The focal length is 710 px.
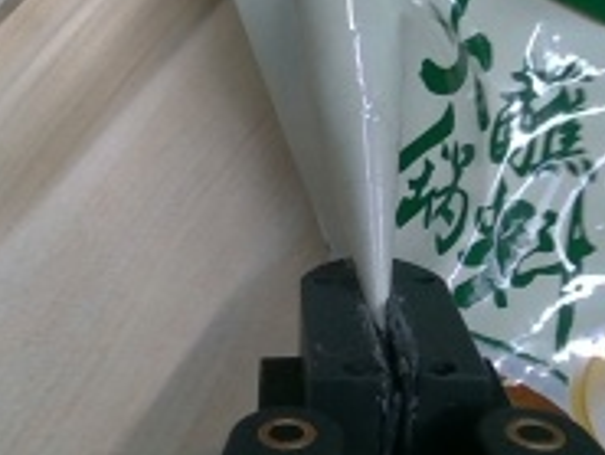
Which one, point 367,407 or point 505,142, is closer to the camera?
point 367,407

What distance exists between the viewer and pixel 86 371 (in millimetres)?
116

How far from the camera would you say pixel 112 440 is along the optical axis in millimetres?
112

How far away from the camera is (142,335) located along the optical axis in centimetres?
11.9

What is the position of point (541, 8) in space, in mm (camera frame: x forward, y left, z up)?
(126, -42, 38)

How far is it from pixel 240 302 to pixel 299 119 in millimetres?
34

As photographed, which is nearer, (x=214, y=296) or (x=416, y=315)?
(x=416, y=315)

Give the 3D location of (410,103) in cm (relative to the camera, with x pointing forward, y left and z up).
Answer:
(10.8, -1.6, 1.8)

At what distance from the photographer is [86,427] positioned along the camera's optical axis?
0.113 m

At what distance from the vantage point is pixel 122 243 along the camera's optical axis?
4.92 inches

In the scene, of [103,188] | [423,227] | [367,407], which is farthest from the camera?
[103,188]

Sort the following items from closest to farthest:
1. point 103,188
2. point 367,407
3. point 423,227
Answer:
point 367,407 → point 423,227 → point 103,188

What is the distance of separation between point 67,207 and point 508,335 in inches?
3.07

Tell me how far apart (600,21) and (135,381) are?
10.5 cm

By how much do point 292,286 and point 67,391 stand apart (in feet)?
0.137

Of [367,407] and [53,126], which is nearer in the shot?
[367,407]

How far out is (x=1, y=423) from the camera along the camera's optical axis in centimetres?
11.1

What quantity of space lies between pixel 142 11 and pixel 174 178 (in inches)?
1.46

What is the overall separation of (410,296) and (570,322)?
0.028m

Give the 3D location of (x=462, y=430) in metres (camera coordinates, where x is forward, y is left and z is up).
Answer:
(0.076, -0.018, -0.022)

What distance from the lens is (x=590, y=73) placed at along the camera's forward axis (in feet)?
0.406

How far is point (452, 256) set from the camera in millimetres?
103

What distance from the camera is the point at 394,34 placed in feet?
0.331
